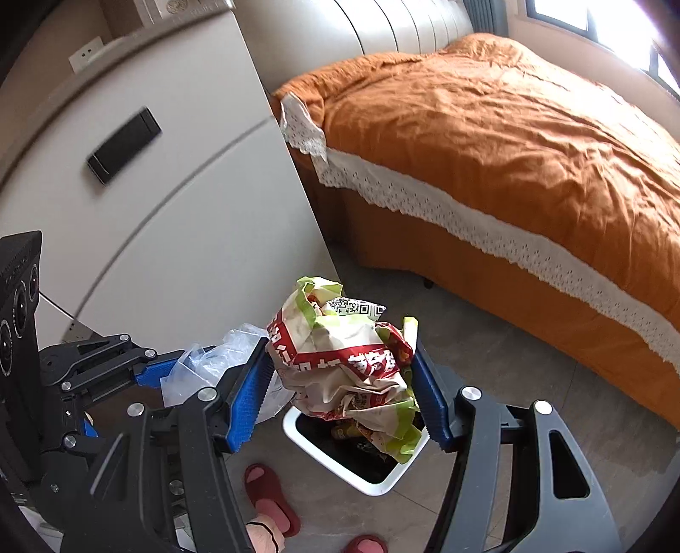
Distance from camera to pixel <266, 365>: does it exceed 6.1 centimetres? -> yes
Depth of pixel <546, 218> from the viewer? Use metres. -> about 0.29 metres
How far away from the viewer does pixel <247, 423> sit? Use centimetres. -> about 8 centimetres
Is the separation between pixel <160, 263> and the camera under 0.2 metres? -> no
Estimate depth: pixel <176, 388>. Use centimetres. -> about 12 centimetres
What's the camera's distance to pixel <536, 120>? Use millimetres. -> about 343 millimetres
